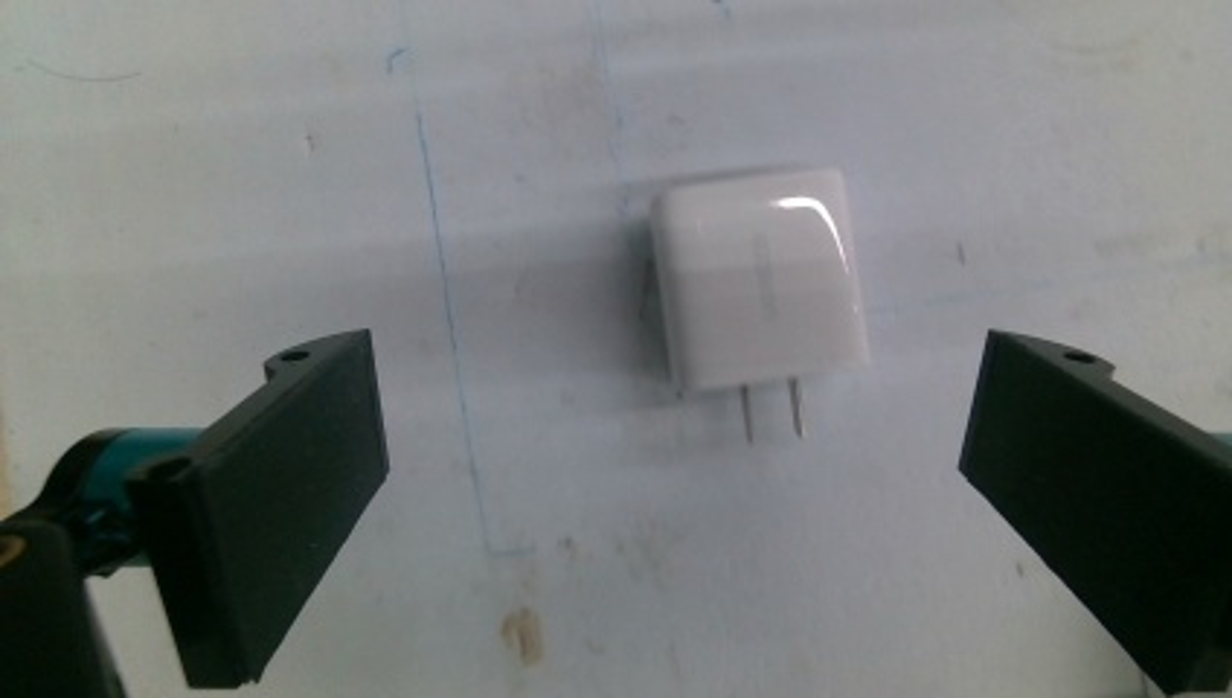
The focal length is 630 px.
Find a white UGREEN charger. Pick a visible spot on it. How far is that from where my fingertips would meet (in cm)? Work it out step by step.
Where the fingertips would meet: at (673, 385), depth ≈ 11.2 cm
White UGREEN charger: at (754, 254), depth ≈ 15.0 cm
Ahead = object depth − fingertip depth = 15.0 − 11.2 = 3.8 cm
Right of the fingertips ≈ 2.3 cm
Down from the fingertips ≈ -2.9 cm
Total distance = √(ahead² + right² + down²) = √(3.8² + 2.3² + (-2.9)²) = 5.3 cm
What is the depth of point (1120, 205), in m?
0.169
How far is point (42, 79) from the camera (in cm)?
18.2
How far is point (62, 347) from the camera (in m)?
0.179
